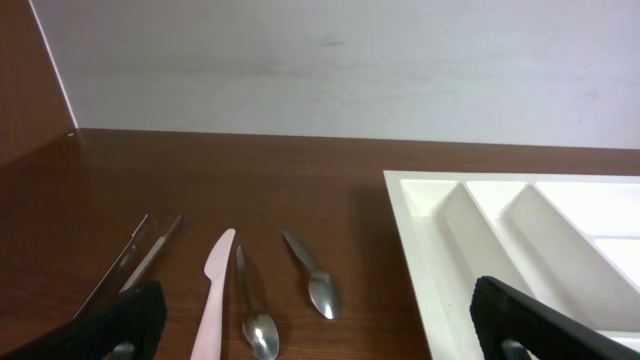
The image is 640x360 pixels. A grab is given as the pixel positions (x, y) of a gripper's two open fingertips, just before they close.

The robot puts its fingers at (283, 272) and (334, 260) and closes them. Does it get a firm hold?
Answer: No

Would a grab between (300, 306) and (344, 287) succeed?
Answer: Yes

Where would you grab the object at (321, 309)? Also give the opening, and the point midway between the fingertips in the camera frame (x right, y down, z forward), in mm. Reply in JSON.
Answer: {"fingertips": [[299, 306], [345, 289]], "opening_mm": 47, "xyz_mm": [2, 106, 295]}

